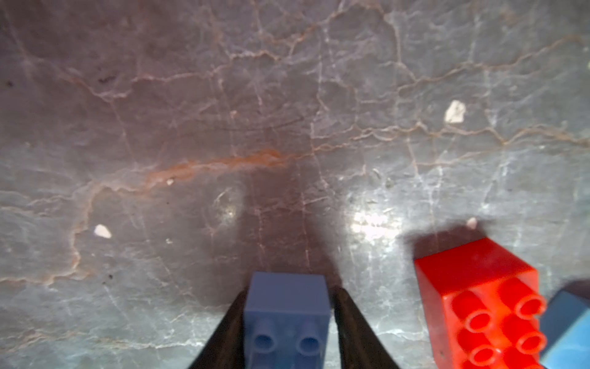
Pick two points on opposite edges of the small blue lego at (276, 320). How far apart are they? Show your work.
Real size: about 3.1 cm
Edge pixels: (243, 320), (330, 320)
Size in pixels = 330 - 243 = 87 px
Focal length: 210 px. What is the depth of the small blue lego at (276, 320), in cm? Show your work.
Distance from the camera = focal length * real size / size in pixels = 210 * 3.1 / 87 = 7.5 cm
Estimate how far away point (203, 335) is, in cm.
10.4
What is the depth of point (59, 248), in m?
0.089
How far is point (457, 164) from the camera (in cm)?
7.8
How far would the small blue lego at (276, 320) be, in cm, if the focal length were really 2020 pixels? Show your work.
Distance from the camera = focal length * real size / size in pixels = 2020 * 3.1 / 87 = 72.0 cm
